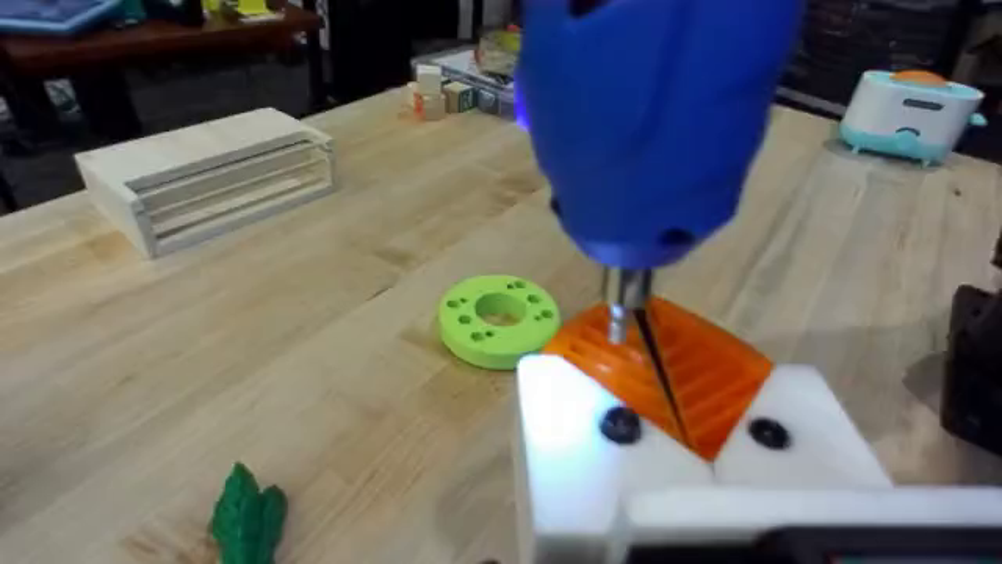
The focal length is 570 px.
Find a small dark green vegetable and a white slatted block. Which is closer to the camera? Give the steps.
Small dark green vegetable: at (248, 514), depth ≈ 27.1 cm
White slatted block: at (212, 169), depth ≈ 49.6 cm
Depths: 27.1 < 49.6
Answer: small dark green vegetable
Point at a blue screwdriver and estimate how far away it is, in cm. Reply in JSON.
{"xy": [650, 127], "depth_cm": 8.4}
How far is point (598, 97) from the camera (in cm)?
8.4
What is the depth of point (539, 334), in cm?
39.6
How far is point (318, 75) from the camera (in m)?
2.392
